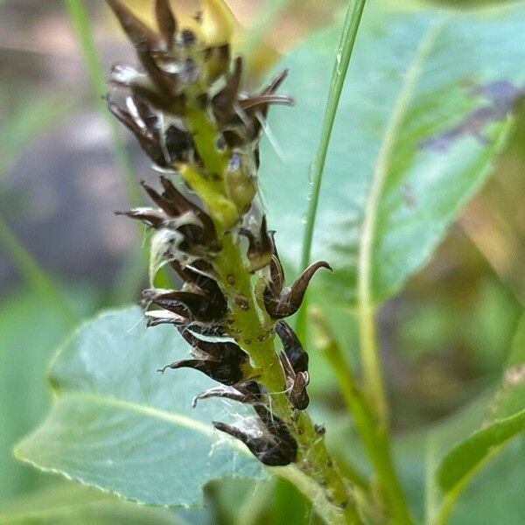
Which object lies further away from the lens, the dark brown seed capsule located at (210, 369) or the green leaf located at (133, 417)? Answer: Looks like the green leaf.
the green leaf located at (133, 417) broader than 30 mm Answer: no
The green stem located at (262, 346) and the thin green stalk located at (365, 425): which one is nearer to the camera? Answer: The green stem, I think.
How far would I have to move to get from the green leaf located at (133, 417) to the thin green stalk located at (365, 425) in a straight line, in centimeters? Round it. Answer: That's roughly 2 cm.
